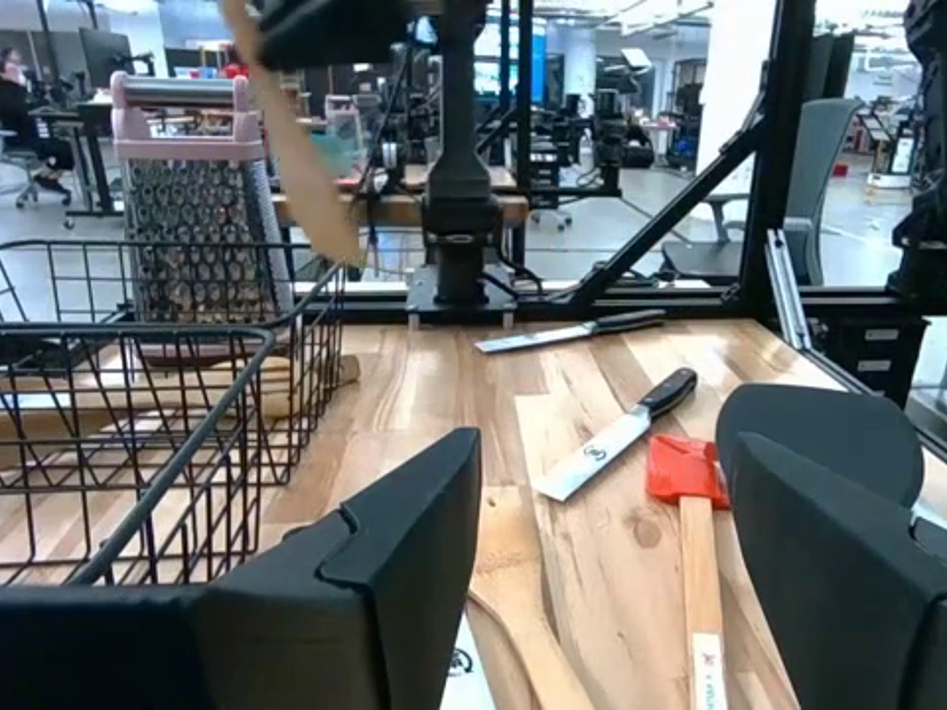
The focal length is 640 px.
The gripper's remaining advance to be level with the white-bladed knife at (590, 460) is 12 inches.
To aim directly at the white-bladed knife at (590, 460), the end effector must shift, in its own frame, down.
